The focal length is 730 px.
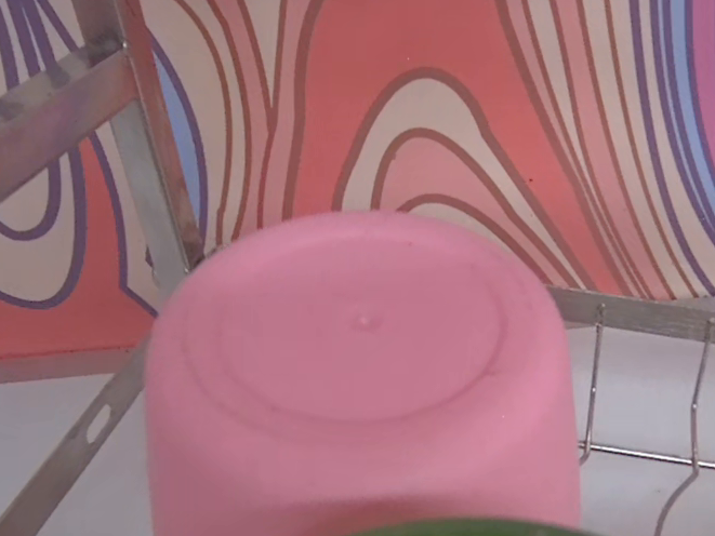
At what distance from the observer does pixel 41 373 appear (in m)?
0.354

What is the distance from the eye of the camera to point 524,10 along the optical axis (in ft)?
1.038

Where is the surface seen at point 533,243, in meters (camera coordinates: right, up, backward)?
(0.092, 0.011, -0.368)

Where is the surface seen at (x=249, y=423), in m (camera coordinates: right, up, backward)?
(-0.013, -0.018, -0.091)

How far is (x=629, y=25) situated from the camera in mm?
320

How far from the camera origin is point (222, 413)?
3.66 inches

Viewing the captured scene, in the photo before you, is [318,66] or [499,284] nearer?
[499,284]

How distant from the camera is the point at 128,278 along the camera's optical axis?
367 millimetres

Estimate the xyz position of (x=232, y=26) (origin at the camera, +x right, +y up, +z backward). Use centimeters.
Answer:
(-4.6, 8.6, -31.8)

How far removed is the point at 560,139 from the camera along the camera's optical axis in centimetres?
34.3

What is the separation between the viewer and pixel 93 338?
0.381 m

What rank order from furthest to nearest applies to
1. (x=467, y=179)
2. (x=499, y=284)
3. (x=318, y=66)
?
(x=467, y=179) → (x=318, y=66) → (x=499, y=284)

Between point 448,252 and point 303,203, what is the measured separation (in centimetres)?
24.5

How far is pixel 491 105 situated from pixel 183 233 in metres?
0.157

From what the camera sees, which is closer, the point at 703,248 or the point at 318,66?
the point at 318,66

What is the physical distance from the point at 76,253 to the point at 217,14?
0.401 ft

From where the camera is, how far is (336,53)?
32.3 centimetres

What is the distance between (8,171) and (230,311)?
9.3 centimetres

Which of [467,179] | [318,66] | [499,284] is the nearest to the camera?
[499,284]

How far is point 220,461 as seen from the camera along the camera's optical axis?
90 millimetres

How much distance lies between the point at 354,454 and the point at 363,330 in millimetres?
19

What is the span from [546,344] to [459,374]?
1.4 cm

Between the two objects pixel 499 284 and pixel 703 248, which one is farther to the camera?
pixel 703 248
